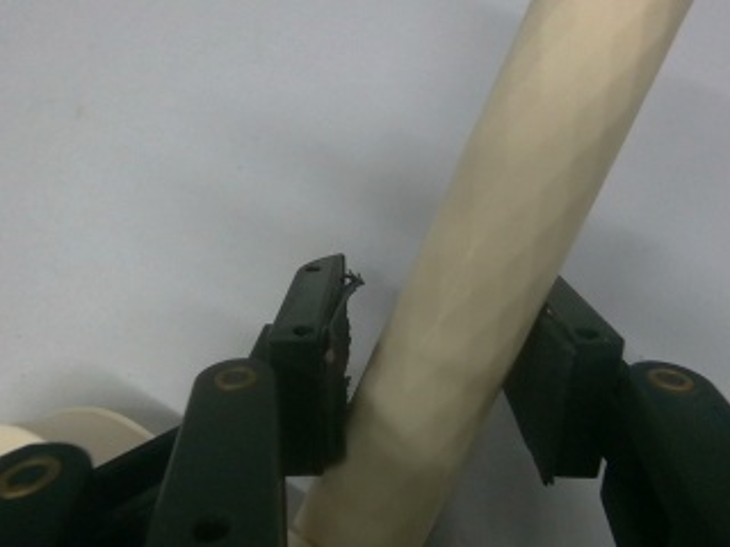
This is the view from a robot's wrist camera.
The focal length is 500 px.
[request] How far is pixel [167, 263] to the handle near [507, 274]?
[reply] 97 mm
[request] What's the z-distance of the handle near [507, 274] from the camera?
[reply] 72 mm
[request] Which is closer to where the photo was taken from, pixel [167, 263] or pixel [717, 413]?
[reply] pixel [717, 413]
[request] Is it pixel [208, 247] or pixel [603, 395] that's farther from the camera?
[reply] pixel [208, 247]
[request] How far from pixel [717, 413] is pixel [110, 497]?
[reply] 77 mm
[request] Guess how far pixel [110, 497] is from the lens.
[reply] 62 mm
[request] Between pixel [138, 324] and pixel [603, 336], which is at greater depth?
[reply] pixel [138, 324]
